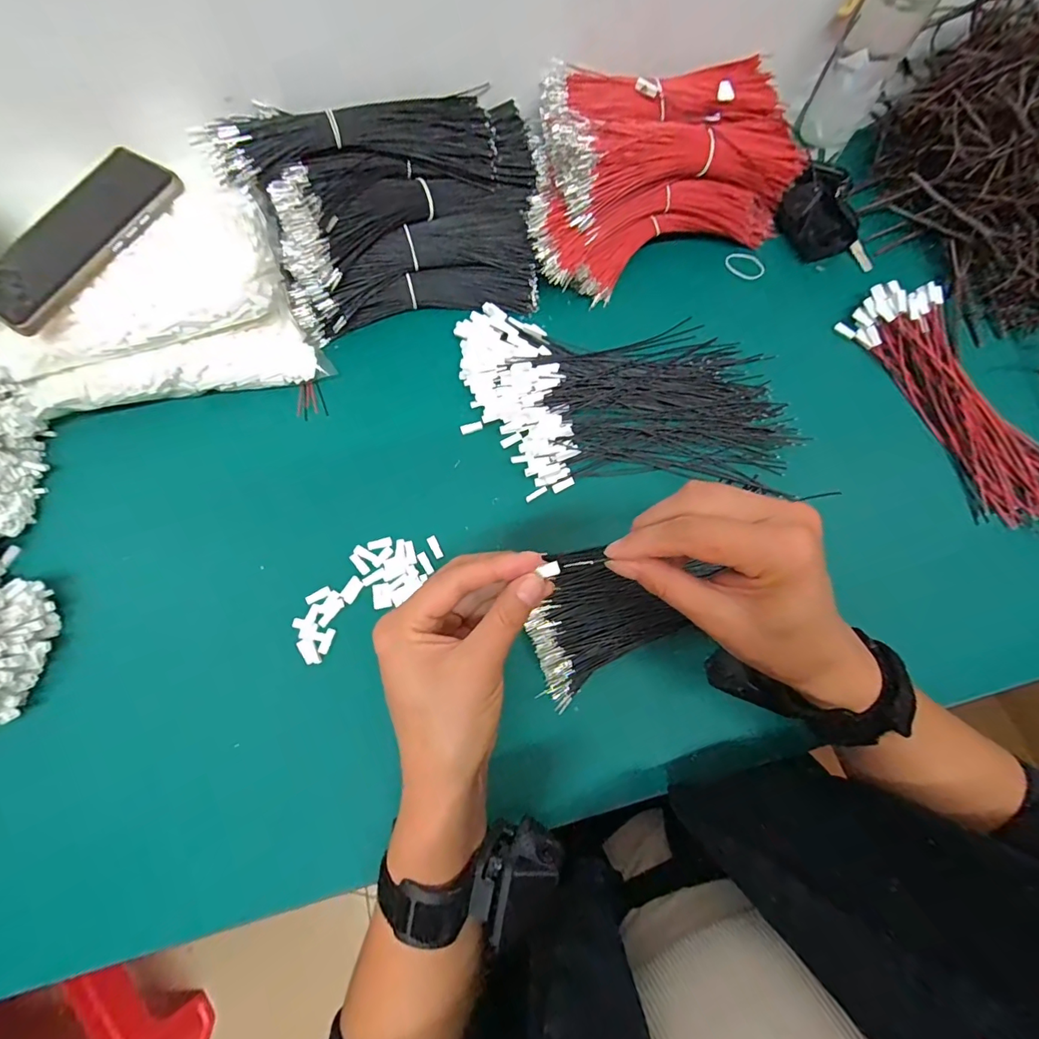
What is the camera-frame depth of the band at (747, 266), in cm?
50.0
